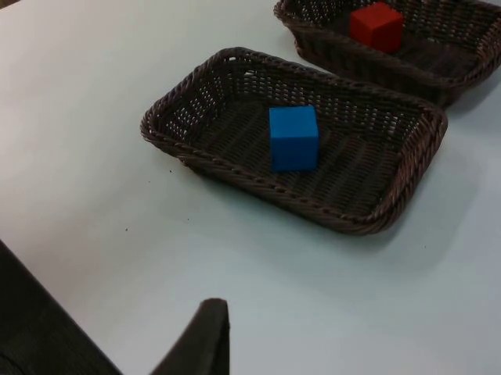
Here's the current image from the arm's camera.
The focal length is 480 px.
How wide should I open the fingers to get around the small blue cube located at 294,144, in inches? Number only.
1.9

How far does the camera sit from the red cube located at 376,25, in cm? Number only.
61.0

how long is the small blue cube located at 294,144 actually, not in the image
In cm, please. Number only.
6.9

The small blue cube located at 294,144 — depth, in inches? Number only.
19.6

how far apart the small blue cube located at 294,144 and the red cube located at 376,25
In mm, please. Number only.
230

